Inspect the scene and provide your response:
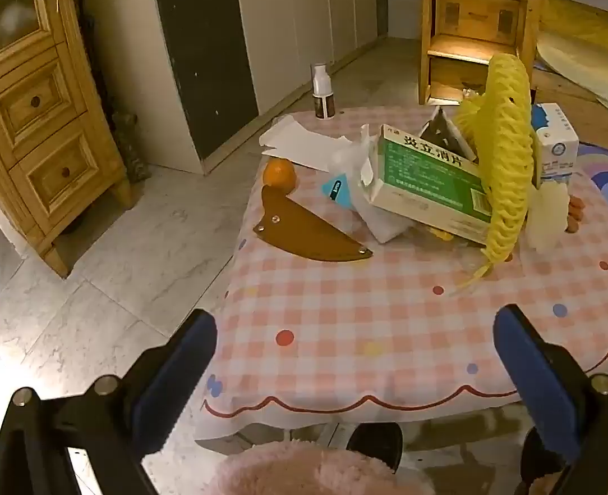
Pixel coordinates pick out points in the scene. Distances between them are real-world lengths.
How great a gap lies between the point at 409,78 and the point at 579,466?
205.5 cm

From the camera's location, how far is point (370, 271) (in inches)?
12.24

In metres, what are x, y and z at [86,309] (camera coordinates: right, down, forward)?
(-0.675, 0.200, 0.899)

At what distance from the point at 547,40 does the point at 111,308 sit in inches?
73.75

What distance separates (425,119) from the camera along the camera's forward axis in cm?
50.1

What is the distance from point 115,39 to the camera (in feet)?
3.176

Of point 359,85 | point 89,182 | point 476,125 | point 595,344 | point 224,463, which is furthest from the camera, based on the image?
point 359,85

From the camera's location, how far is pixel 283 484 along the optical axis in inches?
5.97

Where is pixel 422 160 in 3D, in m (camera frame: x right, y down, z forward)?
(0.106, -0.078, 0.293)

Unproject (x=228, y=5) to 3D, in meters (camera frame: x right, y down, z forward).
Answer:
(-0.315, -0.869, 1.025)

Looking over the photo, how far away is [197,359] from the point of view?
99 mm

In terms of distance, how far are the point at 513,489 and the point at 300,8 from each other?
6.308 feet

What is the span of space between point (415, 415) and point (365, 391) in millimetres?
44

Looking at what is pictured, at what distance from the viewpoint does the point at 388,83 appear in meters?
1.709

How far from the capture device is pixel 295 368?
25.7 cm

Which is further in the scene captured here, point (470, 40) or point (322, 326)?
point (470, 40)

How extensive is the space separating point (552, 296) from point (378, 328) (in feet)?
0.533

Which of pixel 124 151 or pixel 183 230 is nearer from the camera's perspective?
pixel 183 230

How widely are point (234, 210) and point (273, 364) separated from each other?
2.943ft

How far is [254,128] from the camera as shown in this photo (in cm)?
144.1

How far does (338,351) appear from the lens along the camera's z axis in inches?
10.27

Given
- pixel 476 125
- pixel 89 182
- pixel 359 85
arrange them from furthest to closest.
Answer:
pixel 359 85 → pixel 89 182 → pixel 476 125

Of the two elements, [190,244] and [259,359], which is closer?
[259,359]
